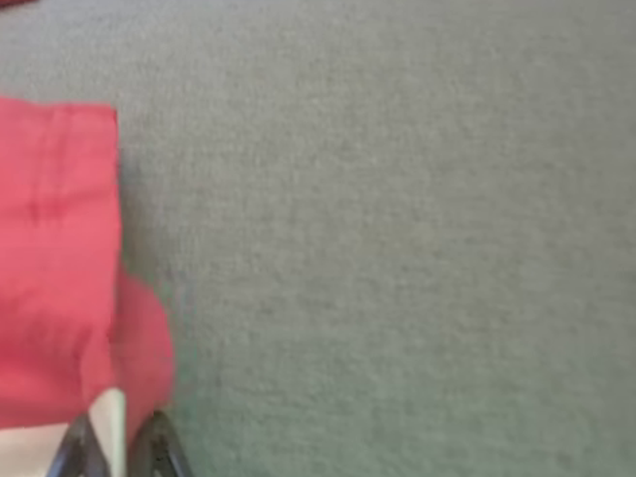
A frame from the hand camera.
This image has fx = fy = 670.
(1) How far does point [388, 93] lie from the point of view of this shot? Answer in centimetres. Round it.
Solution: 22cm
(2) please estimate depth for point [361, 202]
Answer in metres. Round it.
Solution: 0.19m
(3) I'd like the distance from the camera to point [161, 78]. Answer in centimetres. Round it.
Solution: 22cm
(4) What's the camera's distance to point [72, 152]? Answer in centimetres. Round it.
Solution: 17cm
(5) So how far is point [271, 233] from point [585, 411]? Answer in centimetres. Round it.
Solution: 8cm
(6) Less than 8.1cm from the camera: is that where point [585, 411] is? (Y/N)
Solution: N
